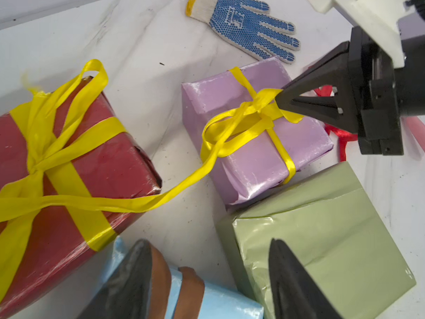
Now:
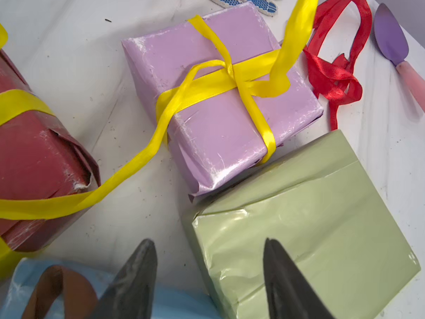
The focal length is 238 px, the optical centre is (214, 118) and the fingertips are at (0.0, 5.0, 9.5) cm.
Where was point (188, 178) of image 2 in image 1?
[227, 191]
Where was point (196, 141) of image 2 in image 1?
[236, 162]
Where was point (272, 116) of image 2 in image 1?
[292, 147]
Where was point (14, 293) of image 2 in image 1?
[117, 257]
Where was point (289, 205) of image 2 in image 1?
[306, 218]
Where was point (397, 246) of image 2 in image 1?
[395, 262]
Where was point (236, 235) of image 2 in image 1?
[264, 236]
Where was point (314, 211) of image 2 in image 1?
[325, 225]
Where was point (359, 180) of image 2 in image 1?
[363, 204]
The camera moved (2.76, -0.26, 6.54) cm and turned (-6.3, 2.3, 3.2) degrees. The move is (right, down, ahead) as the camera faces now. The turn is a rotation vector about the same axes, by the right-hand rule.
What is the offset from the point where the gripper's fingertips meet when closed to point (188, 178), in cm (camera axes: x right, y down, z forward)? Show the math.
In image 1: (227, 191)
Lens distortion: small
Without the rotation = (227, 191) rotated by (6.3, -2.3, -3.2) degrees = (220, 163)
Shift in x = 220 − 188 = 32 px
Pixels from centre = 220 − 214 = 6 px
Depth = (focal length × move right − pixels from centre × move ahead) ÷ shift = (238 × 2.76 − 6 × 6.54) ÷ 32 = (656.88 − 39.24) ÷ 32 = 617.64 ÷ 32 = 19.3 cm
Right of the camera ≈ -2.1 cm
Down from the camera ≈ 4.5 cm
From the fingertips = (right, down, depth) − fingertips = (-2.1, 4.5, 19.3) − (0.0, 5.0, 9.5) = (-2.1, -0.5, 9.8) cm
Would the fingertips close on that exact spot? no
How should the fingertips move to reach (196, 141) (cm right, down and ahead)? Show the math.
In image 1: (236, 162)
Lens distortion: small
Without the rotation = (236, 162) rotated by (6.3, -2.3, -3.2) degrees = (228, 134)
Shift in x = 228 − 196 = 32 px
Pixels from centre = 228 − 214 = 14 px
Depth = (focal length × move right − pixels from centre × move ahead) ÷ shift = (238 × 2.76 − 14 × 6.54) ÷ 32 = (656.88 − 91.56) ÷ 32 = 565.32 ÷ 32 = 17.7 cm
Right of the camera = (x − centre x) × depth ÷ focal length = (196 − 214) × 17.7 ÷ 238 = -1.3 cm
Down from the camera = (y − centre y) × depth ÷ focal length = (141 − 118) × 17.7 ÷ 238 = 1.7 cm
From the fingertips = (right, down, depth) − fingertips = (-1.3, 1.7, 17.7) − (0.0, 5.0, 9.5) = (-1.3, -3.3, 8.2) cm
Would the fingertips close on that exact spot? no
